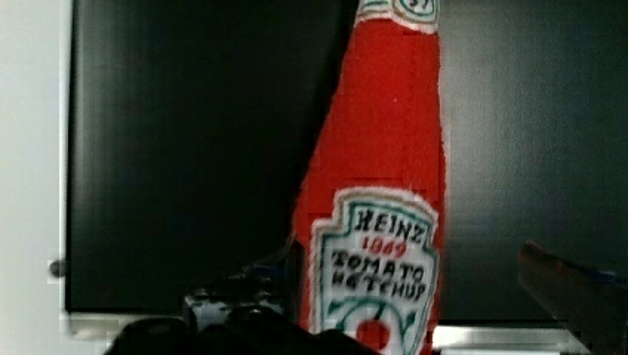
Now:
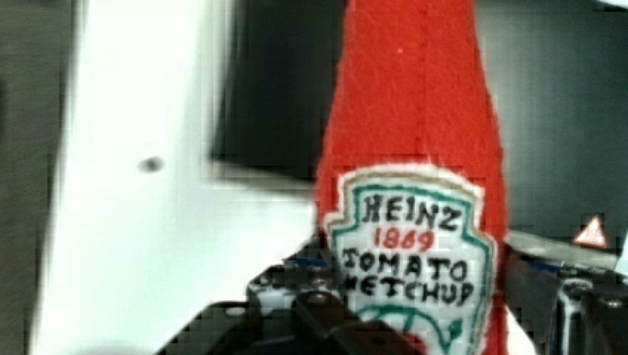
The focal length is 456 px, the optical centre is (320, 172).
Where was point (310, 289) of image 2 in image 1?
on the gripper
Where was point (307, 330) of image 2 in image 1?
on the gripper
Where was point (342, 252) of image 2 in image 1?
moved
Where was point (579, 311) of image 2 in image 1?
on the gripper
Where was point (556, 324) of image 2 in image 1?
on the gripper
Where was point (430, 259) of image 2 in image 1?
moved
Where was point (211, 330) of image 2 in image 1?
on the gripper
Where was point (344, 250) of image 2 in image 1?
moved
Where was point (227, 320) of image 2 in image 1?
on the gripper
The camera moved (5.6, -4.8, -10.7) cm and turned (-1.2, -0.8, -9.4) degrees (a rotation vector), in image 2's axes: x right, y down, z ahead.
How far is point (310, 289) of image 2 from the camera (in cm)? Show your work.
Same point in image 1: it moves with the camera, so can't triangulate
Depth by eye ≈ 11.5 cm
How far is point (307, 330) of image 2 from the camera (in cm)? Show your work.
Same point in image 1: it moves with the camera, so can't triangulate
Depth by eye ≈ 9.9 cm
